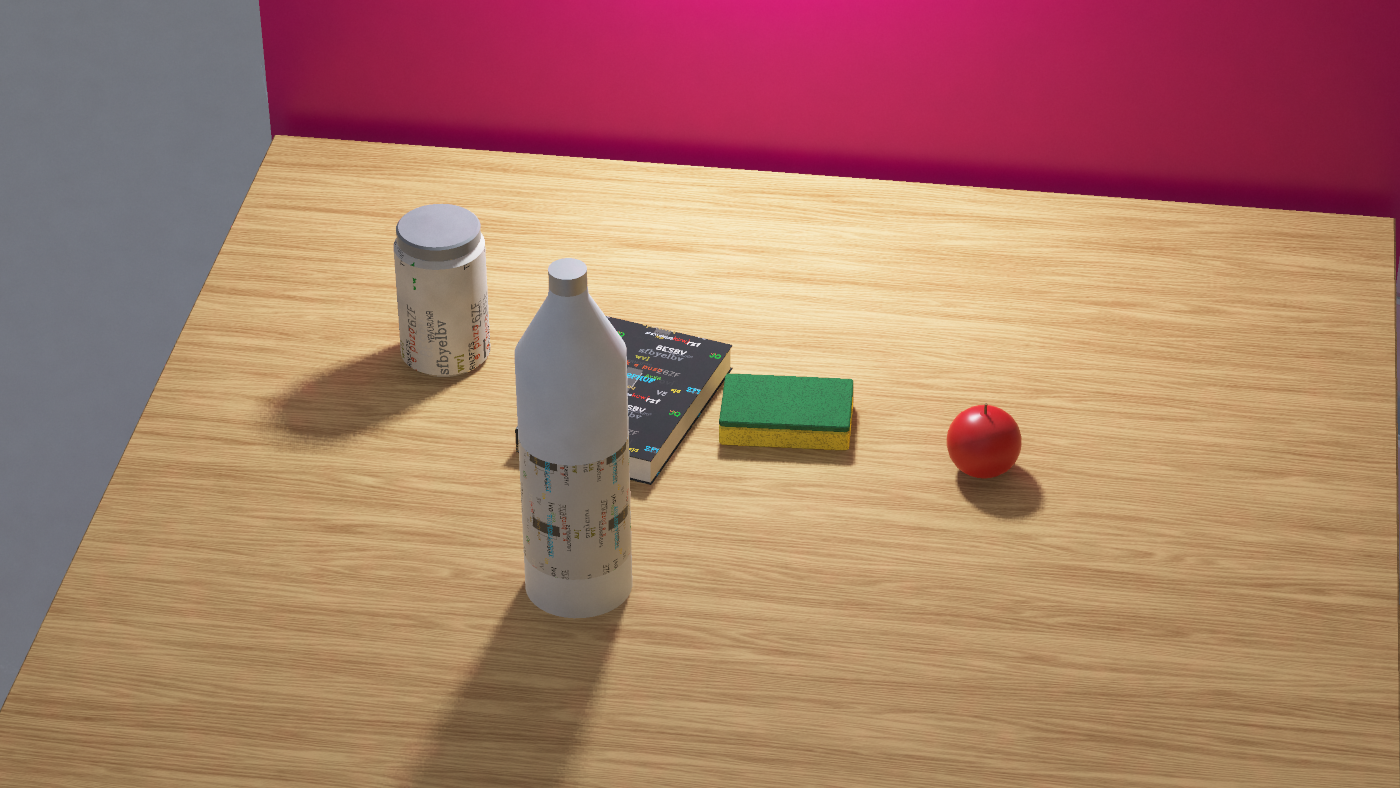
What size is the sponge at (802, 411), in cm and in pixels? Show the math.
Actual size ≈ 11.2 cm
Edges: (721, 408), (851, 414)
Apparent size = √((851 − 721)² + (414 − 408)²) = 130 px
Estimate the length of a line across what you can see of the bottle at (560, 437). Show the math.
Actual size ≈ 8.7 cm
Edges: (518, 439), (628, 436)
Apparent size = √((628 − 518)² + (439 − 436)²) = 110 px
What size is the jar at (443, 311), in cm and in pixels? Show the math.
Actual size ≈ 15.4 cm
Edges: (436, 204), (448, 376)
Apparent size = √((448 − 436)² + (376 − 204)²) = 172 px
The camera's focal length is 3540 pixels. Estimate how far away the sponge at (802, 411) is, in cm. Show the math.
Depth = focal length × actual size / apparent size = 3540 × 11.2 / 130 = 305.0 cm
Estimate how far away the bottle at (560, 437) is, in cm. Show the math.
Depth = focal length × actual size / apparent size = 3540 × 8.7 / 110 = 280.0 cm
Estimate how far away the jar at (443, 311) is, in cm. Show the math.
Depth = focal length × actual size / apparent size = 3540 × 15.4 / 172 = 317.0 cm
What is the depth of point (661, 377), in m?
3.097
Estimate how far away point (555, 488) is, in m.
2.795
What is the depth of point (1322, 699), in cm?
278.0
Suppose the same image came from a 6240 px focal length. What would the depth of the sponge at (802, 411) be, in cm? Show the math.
Depth = focal length × actual size / apparent size = 6240 × 11.2 / 130 = 537.6 cm
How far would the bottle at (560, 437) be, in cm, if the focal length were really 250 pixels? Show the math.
Depth = focal length × actual size / apparent size = 250 × 8.7 / 110 = 19.8 cm
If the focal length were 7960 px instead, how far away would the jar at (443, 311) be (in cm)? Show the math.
Depth = focal length × actual size / apparent size = 7960 × 15.4 / 172 = 712.7 cm
